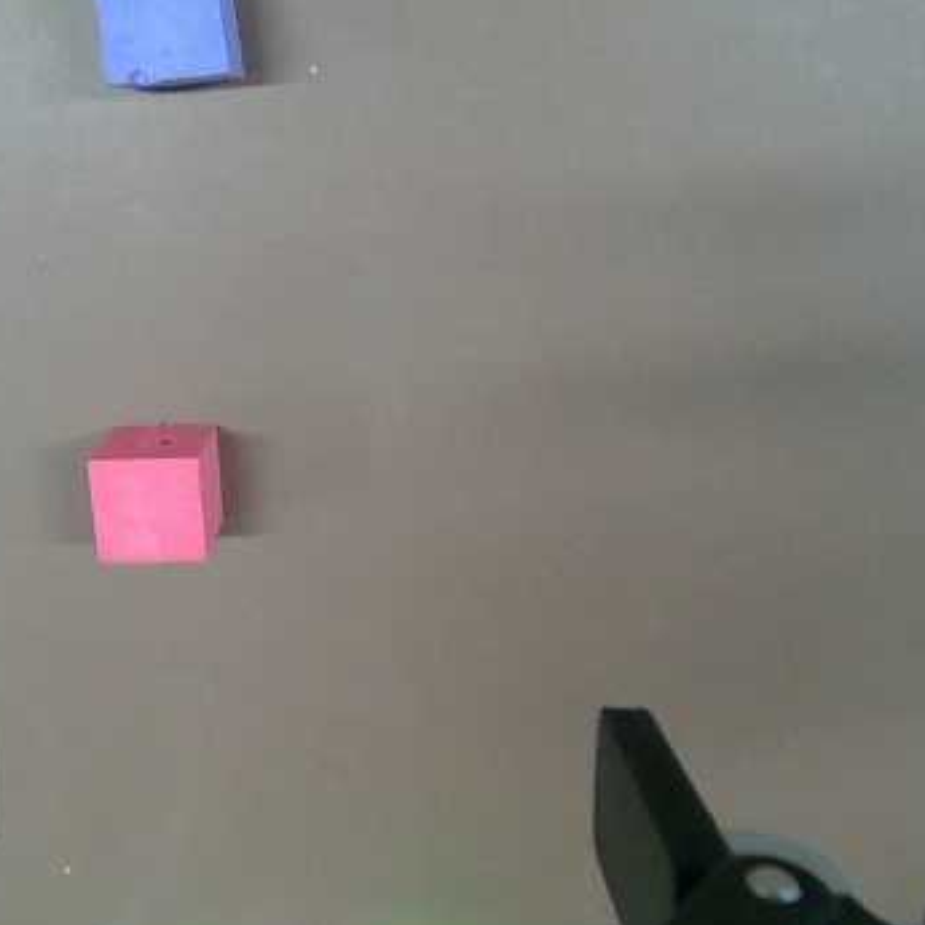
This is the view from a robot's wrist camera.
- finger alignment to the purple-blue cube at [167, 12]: Left by 81 millimetres / up by 205 millimetres.
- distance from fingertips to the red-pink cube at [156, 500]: 402 millimetres.
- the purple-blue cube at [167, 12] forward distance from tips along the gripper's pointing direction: 349 millimetres.
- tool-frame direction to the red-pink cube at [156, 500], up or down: Down.
